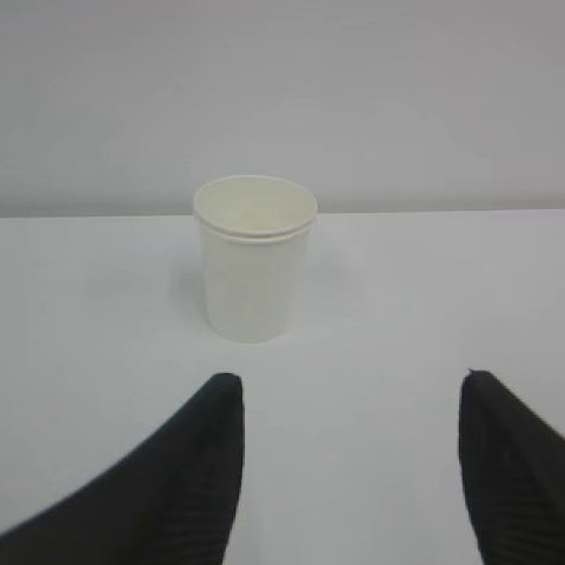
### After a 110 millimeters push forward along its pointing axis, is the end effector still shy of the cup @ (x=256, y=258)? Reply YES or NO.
YES

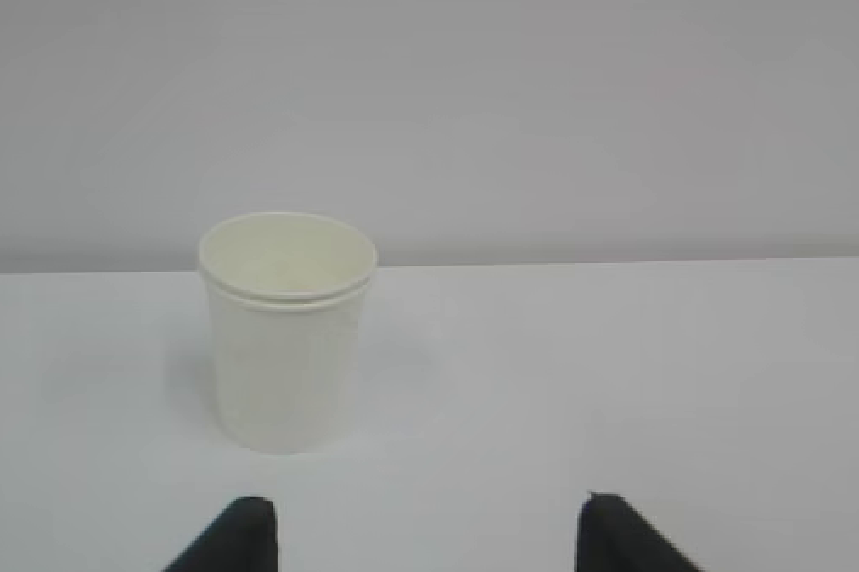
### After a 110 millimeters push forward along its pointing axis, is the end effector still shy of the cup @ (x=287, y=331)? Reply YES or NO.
YES

